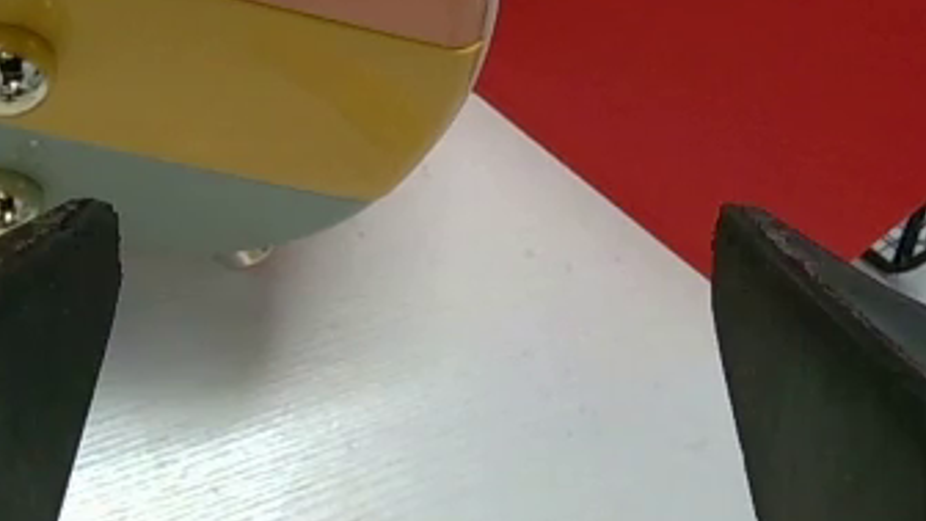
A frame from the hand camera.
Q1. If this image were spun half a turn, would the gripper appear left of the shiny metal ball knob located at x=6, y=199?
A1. Yes.

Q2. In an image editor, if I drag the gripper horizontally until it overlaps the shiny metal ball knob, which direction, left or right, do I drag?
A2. Left.

